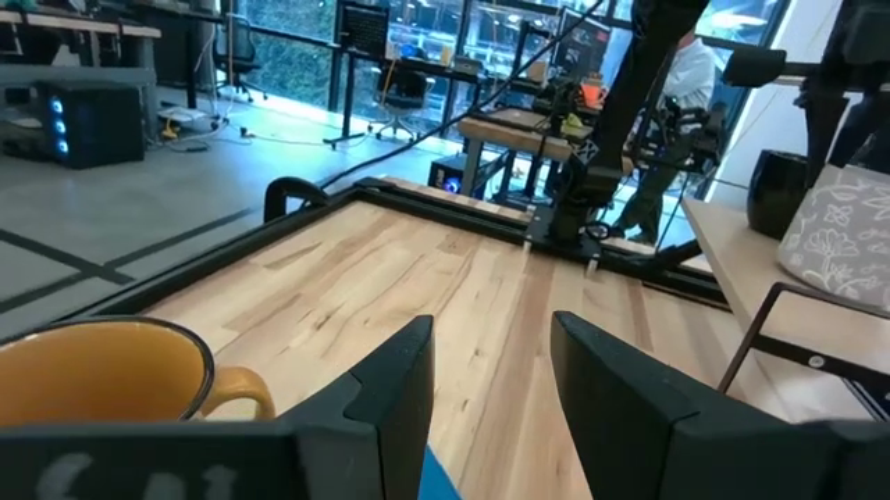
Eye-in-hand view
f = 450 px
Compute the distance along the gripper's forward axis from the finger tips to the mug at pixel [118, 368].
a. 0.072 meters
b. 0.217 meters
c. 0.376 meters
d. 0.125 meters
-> d
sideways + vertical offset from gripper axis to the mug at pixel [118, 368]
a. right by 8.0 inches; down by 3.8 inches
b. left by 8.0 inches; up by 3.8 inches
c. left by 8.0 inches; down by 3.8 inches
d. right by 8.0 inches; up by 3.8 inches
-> c
